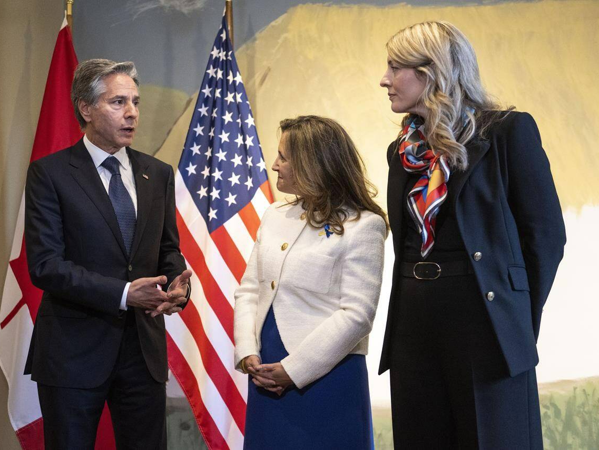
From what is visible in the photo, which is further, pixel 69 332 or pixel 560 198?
pixel 560 198

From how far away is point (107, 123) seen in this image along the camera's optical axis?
92.6 inches

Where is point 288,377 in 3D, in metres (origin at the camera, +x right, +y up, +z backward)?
(-0.03, -0.47, -2.05)

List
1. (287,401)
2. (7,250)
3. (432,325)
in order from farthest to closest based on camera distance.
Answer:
(7,250)
(287,401)
(432,325)

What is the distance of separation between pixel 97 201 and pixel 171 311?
0.45 m

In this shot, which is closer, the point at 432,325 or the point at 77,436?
the point at 432,325

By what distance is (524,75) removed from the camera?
3737mm

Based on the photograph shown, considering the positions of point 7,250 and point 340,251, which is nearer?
point 340,251

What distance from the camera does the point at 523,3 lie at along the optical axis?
3766 millimetres

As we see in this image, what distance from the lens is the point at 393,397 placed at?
184 centimetres

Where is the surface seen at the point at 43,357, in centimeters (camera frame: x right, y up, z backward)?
(-83, -43, -215)

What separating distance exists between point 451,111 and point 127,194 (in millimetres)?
1165

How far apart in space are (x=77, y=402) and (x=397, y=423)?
1.03 meters

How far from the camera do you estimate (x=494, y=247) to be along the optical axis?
1.67 m

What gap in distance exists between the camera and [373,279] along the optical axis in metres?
2.13

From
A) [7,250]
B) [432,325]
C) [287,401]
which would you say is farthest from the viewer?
[7,250]

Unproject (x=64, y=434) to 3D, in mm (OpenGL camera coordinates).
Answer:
(-751, -669, -2114)

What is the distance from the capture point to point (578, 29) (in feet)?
12.3

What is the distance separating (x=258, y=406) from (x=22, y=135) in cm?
222

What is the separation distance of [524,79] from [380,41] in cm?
83

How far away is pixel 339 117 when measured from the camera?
12.5 ft

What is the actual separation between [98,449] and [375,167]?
2099mm

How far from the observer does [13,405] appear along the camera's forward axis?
3.10 metres
